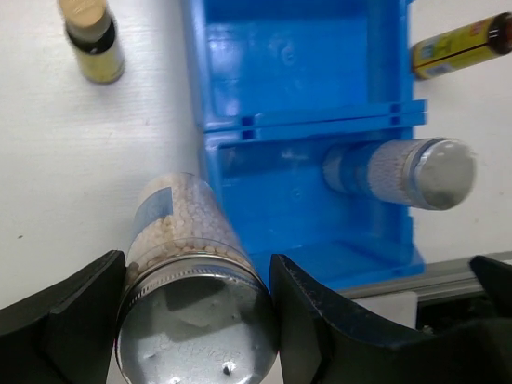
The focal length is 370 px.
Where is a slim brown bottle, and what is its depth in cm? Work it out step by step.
Pixel: (474, 44)
Opposite edges: (458, 27), (471, 65)
Size in pixels = √((471 − 458)² + (65 − 27)²) = 40 px
True size ≈ 4.0 cm
Depth = focal length × true size ÷ size in pixels = 370 × 4.0 ÷ 40 = 37.0 cm
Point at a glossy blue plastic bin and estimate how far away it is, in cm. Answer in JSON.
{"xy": [278, 59], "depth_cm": 39.3}
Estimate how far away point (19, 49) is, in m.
0.34
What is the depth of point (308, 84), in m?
0.41
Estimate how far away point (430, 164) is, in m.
0.28
